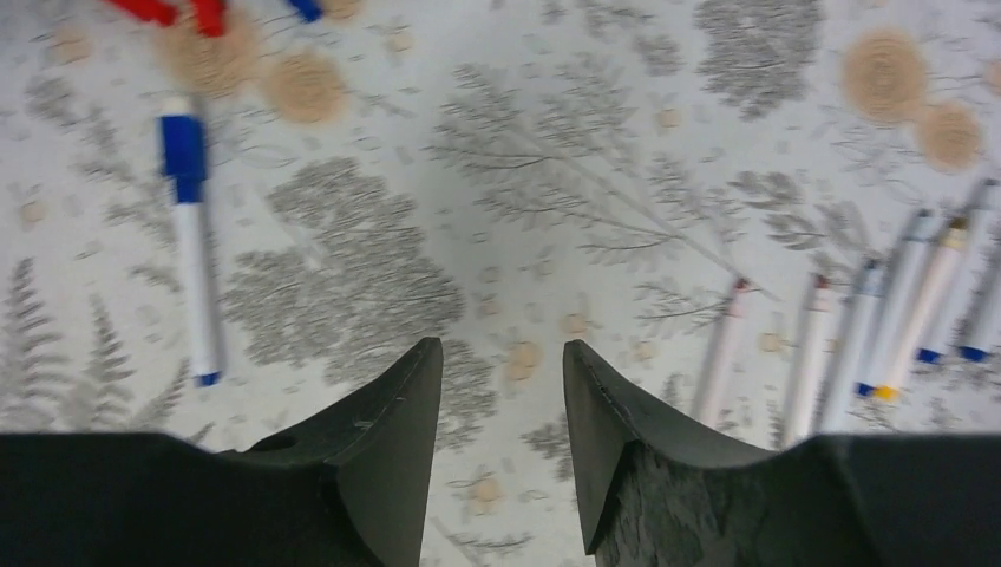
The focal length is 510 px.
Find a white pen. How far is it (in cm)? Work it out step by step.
Location: (947, 256)
Opposite edges: (885, 398), (964, 217)
Span in the image = √((964 − 885)² + (398 − 217)²) = 197 px
True span ≈ 8.9 cm
Depth = focal length × true span ÷ span in the image = 510 × 8.9 ÷ 197 = 23.0 cm
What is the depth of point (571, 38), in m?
0.213
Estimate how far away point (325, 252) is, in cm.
20.8
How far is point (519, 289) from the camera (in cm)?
21.5
